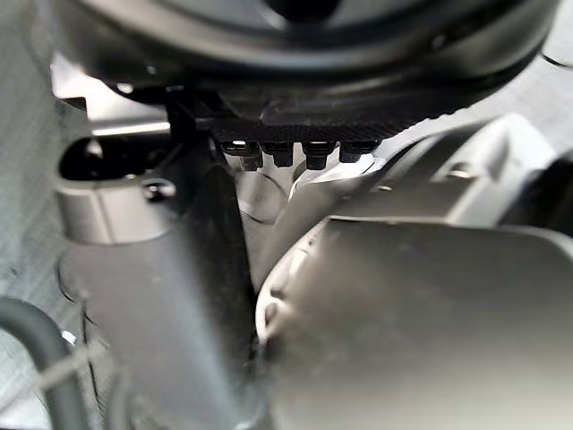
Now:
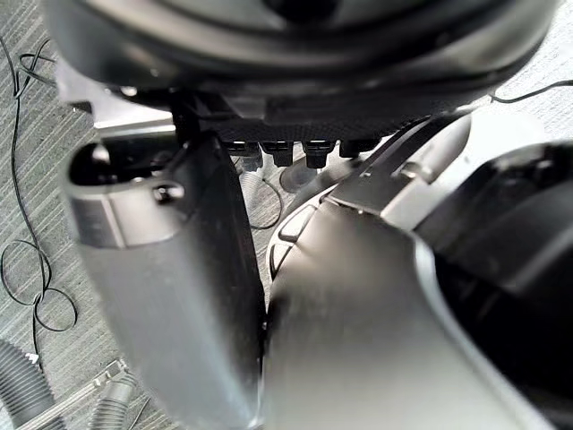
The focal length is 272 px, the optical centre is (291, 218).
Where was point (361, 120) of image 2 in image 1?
on the gripper
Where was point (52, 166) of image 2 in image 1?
hidden
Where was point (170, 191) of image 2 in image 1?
moved
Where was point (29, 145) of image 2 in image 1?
hidden
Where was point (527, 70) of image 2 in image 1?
hidden
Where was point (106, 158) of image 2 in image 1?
on the gripper
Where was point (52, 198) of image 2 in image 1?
hidden
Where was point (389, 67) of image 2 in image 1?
on the gripper
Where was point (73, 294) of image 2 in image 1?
hidden
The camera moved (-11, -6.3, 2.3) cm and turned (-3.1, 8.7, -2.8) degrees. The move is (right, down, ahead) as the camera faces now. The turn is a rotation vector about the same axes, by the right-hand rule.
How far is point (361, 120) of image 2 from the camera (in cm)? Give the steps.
Match in image 1: it moves with the camera, so can't triangulate
Depth by eye ≈ 6.4 cm
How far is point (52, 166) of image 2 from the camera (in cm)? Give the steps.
Match in image 1: hidden, so can't triangulate
Depth by eye ≈ 65.2 cm
